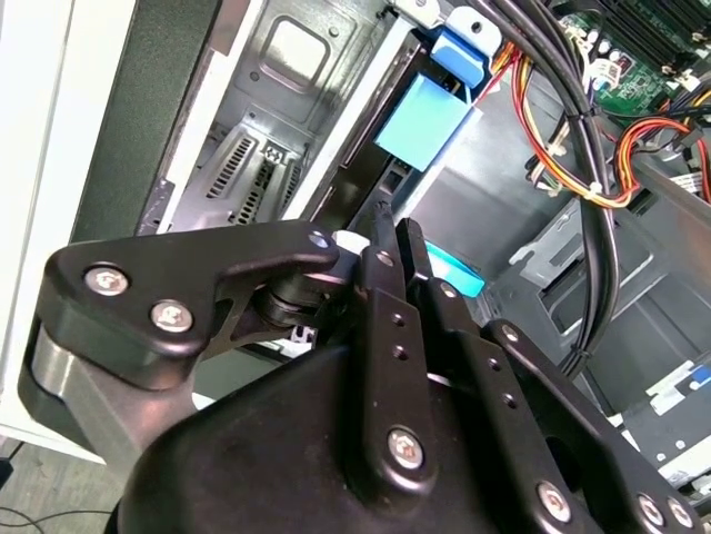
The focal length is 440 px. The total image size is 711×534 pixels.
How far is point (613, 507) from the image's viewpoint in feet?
0.265

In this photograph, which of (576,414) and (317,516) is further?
(576,414)

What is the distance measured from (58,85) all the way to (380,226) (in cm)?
27.0

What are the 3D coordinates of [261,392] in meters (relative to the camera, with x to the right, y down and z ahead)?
(-0.015, 0.021, 0.072)

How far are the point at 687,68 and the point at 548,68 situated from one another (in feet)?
0.378

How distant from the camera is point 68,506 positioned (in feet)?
6.873

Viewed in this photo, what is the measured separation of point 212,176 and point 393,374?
0.176m

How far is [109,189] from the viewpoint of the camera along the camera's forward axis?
136 mm

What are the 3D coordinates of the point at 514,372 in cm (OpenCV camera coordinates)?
(4.0, 2.7, 11.0)

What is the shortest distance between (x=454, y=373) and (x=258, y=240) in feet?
0.176

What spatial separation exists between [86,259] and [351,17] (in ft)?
0.790

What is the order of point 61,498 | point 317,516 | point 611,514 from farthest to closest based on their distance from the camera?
point 61,498, point 611,514, point 317,516

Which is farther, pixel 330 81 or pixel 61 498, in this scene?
pixel 61 498

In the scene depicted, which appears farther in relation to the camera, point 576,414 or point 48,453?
point 48,453

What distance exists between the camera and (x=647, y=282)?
0.767ft

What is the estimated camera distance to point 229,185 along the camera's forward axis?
8.82 inches

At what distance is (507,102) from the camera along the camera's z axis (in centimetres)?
29.3

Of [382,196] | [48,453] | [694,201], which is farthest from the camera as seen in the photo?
[48,453]

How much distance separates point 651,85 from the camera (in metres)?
0.269

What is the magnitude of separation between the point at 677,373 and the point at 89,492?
2.515 meters

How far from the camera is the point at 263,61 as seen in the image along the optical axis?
27.2 centimetres

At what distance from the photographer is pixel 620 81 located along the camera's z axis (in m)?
0.265

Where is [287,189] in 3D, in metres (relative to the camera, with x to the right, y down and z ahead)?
(-0.039, -0.043, 0.252)
